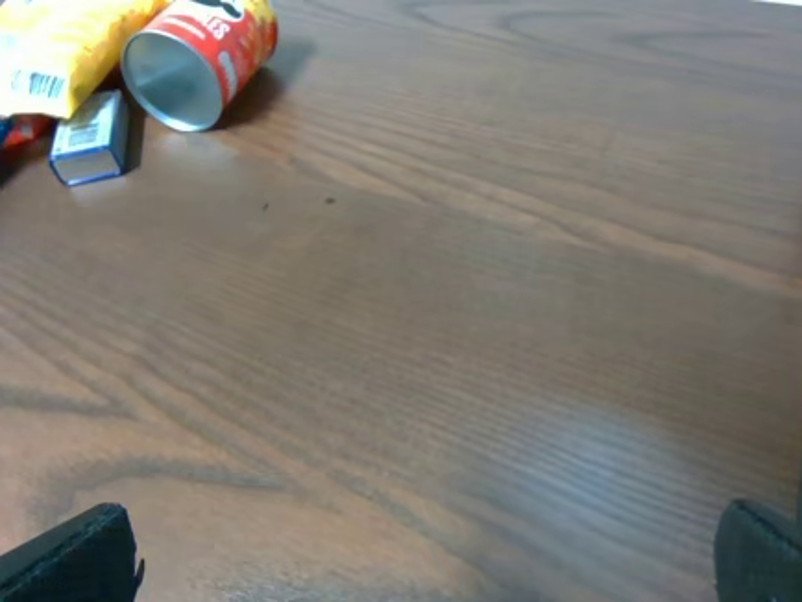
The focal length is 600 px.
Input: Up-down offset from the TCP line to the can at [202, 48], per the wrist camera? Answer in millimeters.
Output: Up: 76 mm
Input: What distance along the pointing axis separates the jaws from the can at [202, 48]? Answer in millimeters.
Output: 335 mm
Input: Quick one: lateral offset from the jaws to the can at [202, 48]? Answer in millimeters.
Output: Left: 134 mm
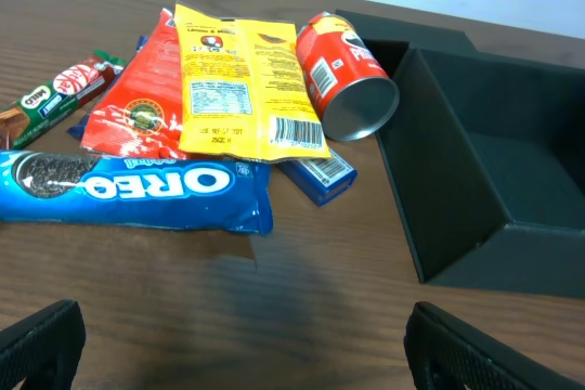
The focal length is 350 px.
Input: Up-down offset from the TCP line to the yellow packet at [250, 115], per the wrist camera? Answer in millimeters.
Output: Up: 14 mm
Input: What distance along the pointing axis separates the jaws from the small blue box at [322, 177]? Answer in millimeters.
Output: 172 mm
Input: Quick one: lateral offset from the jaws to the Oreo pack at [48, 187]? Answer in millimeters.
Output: Left: 111 mm
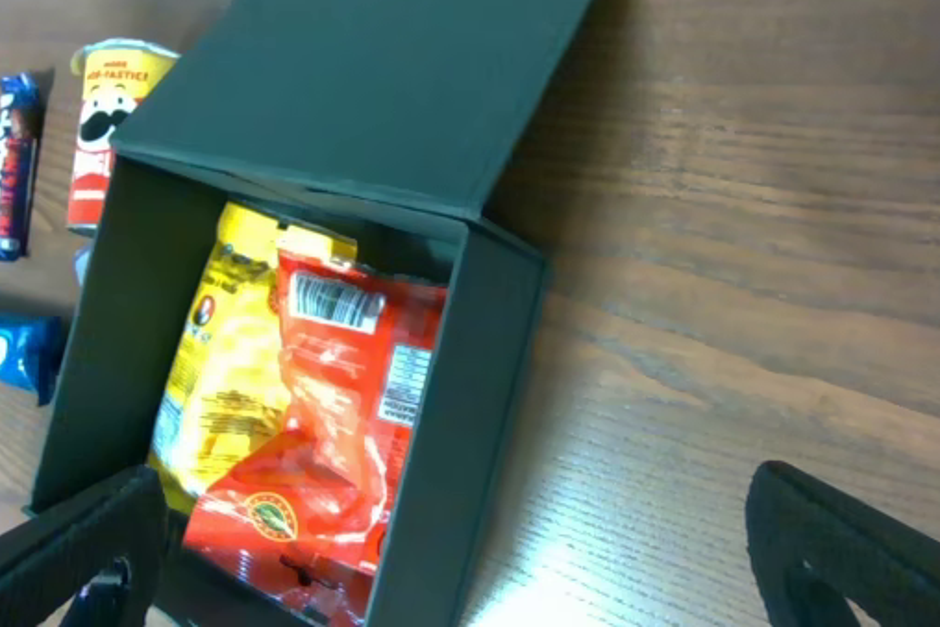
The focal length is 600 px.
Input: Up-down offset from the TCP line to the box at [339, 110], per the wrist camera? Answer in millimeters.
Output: Up: 37 mm
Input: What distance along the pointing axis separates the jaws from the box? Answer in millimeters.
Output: 177 mm
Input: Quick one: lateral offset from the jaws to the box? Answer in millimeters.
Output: Left: 45 mm
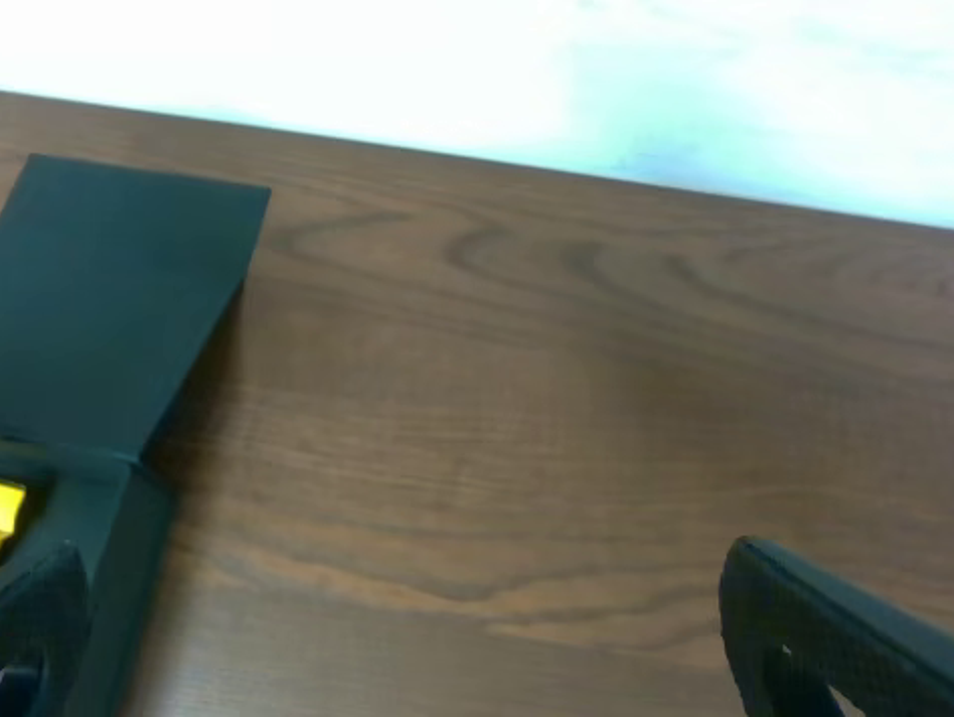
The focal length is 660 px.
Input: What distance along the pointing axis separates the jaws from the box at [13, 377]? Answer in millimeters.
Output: 269 mm
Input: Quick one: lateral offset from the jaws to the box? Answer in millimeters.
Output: Left: 227 mm
